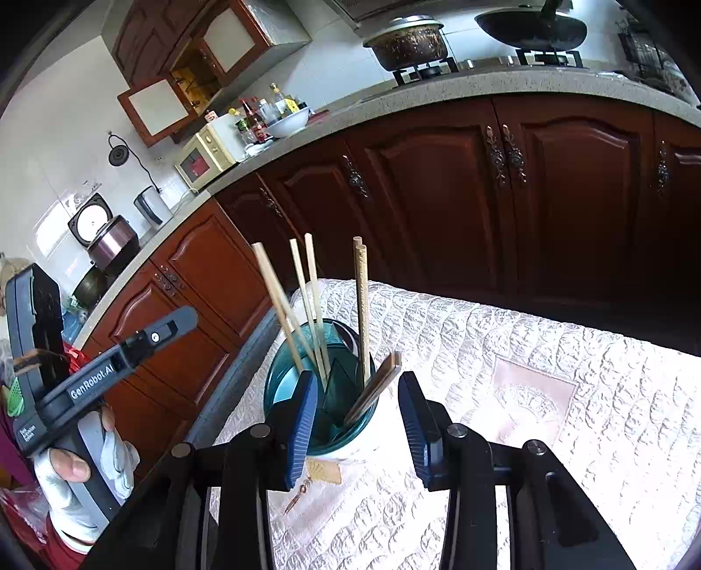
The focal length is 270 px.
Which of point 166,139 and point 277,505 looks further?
point 166,139

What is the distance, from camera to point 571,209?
0.455 meters

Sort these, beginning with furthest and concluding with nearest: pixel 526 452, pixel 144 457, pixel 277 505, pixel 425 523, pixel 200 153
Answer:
pixel 200 153, pixel 144 457, pixel 277 505, pixel 425 523, pixel 526 452

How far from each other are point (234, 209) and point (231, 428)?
102.7 cm

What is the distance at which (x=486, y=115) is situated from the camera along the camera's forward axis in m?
0.409

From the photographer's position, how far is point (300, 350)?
0.903 ft

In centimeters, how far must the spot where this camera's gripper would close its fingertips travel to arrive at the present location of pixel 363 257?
7.0

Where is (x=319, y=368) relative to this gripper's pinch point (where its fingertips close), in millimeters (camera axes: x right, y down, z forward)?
(-36, 21, 141)

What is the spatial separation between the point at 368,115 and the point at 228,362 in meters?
1.259

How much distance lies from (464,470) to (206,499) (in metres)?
0.079

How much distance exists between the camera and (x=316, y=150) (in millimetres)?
687

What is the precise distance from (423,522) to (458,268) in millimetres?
749

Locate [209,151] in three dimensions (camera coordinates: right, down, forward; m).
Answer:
(-0.746, -0.829, 1.071)

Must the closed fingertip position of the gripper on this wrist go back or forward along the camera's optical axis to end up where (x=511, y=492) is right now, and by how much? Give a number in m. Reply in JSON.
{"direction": "back", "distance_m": 0.069}

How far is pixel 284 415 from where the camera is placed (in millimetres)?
90

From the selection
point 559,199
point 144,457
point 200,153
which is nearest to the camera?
point 559,199

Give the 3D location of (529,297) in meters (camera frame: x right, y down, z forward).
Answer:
(0.567, -0.046, 0.737)

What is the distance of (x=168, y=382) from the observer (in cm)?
102.0

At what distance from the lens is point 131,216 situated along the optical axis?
1.137 m

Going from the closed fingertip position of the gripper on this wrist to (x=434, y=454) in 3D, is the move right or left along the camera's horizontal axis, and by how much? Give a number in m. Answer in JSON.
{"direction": "right", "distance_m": 0.024}

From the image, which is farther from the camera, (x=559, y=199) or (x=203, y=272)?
(x=203, y=272)

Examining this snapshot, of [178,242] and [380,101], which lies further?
[178,242]

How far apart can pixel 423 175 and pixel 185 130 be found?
1.544 m

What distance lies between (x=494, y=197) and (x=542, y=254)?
0.697 feet

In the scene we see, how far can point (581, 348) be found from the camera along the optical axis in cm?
20.2

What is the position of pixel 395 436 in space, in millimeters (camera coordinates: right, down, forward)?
(49, 146, 291)

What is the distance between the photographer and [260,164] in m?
0.796
